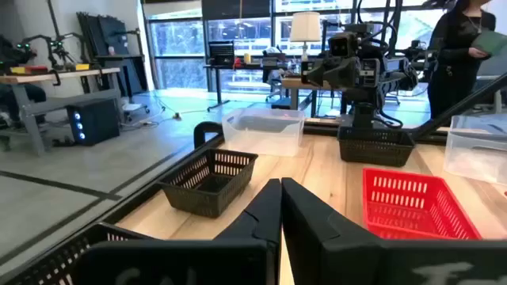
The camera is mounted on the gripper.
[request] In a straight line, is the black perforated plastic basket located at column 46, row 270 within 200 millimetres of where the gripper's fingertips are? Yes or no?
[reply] No
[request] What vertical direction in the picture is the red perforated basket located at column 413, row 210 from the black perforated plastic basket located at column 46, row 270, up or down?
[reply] up
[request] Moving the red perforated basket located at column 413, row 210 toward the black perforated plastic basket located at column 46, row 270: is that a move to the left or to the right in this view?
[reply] left
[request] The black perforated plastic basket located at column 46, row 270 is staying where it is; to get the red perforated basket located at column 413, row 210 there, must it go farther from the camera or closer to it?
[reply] closer
